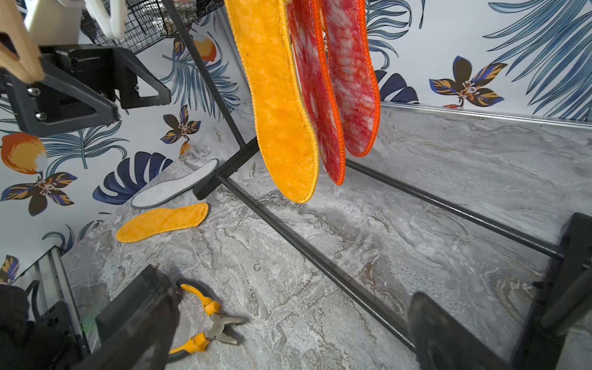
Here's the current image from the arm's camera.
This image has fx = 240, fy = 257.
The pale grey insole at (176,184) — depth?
Depth: 63.1 cm.
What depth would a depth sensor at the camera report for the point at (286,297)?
The point at (286,297) sits about 36.5 cm away.
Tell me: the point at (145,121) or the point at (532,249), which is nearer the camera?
I'd say the point at (532,249).
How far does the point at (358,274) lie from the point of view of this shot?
I'd estimate 35.6 cm.
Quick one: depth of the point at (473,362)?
Maybe 6.6 cm.
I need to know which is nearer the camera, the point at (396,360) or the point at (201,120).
The closer one is the point at (396,360).
